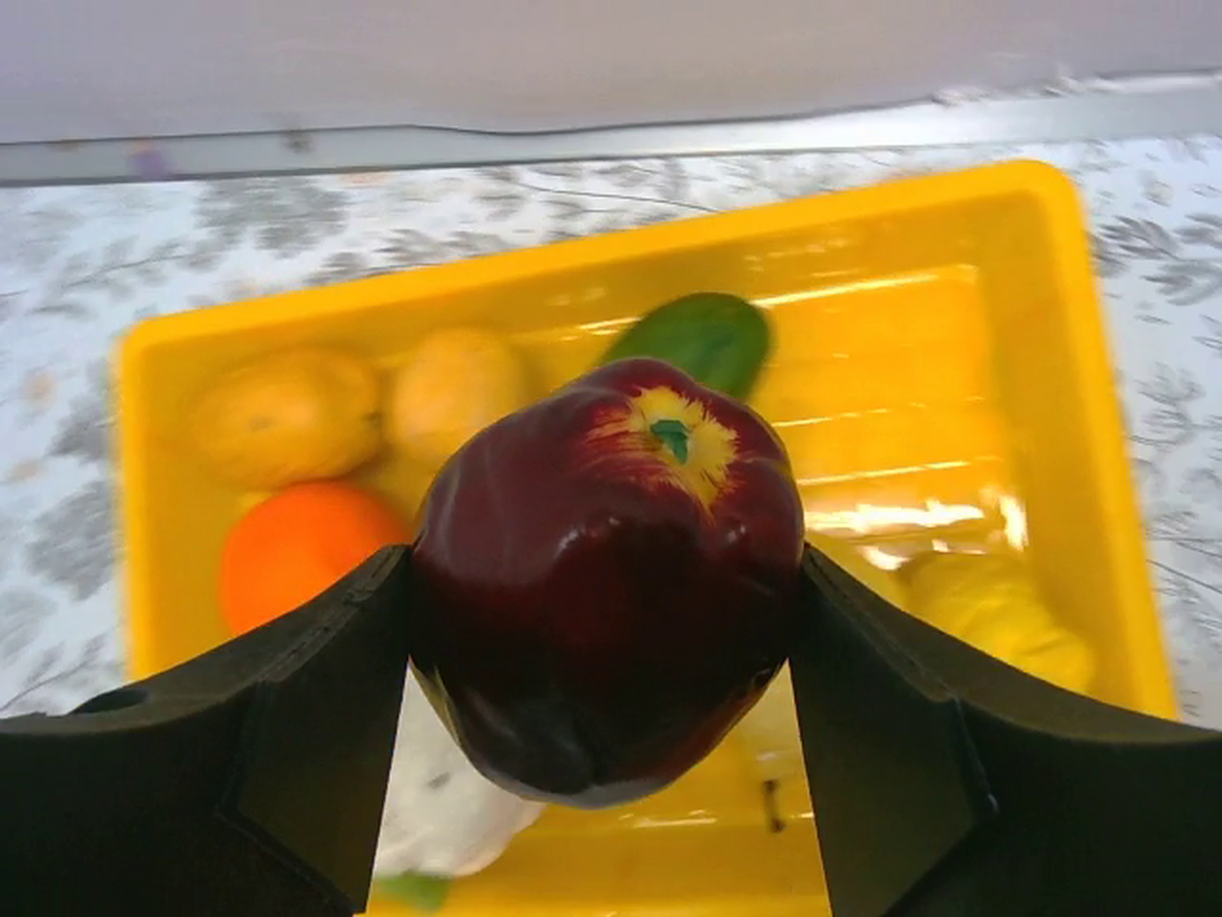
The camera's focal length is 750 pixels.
After rotating the image a quarter turn to the left, would the red fruit located at (608,543) sit above or below the orange fruit located at (312,533)?

above

Suppose someone pokes the orange fruit located at (312,533) so it slides left in the picture; does it go toward the centre or away from the centre of the frame?

away from the centre

Would swinging the camera left bring the yellow tray located at (940,373) closer to the middle of the image?

no

